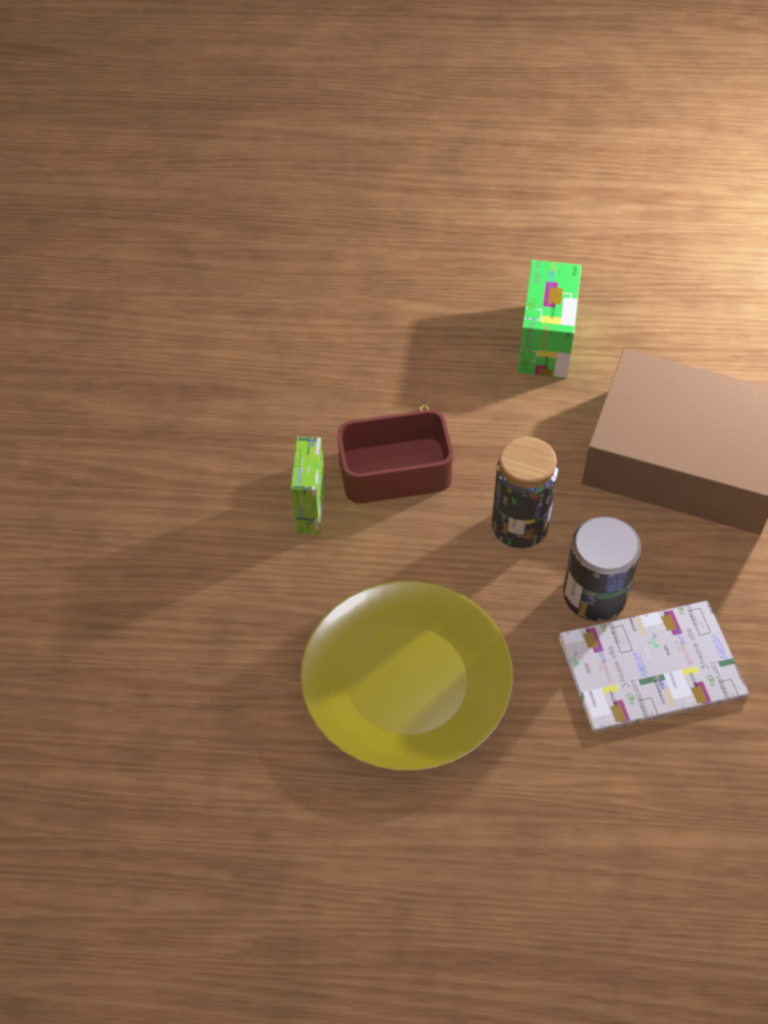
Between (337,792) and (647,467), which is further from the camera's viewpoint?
(647,467)

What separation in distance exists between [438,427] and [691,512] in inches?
12.61

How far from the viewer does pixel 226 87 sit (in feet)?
6.621

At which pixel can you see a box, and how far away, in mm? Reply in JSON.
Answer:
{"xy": [549, 319], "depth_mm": 1614}

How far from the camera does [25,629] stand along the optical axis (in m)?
1.473

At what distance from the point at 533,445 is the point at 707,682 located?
12.63 inches

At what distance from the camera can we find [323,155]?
1.924 meters

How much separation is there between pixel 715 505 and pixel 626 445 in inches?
4.96

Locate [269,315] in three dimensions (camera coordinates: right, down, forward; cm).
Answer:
(-15.4, -26.4, 174.3)

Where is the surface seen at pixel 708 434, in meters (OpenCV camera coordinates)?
(0.381, -0.091, 1.520)

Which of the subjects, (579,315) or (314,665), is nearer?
(314,665)

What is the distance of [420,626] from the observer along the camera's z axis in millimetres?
1462

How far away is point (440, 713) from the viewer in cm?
140.1

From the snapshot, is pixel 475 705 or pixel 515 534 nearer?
pixel 475 705

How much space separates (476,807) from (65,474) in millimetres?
653

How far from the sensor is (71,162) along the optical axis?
192.4 cm

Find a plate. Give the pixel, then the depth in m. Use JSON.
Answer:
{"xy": [407, 675], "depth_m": 1.428}

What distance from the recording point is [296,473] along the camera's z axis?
1.476 meters

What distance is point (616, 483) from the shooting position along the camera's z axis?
155.0 centimetres
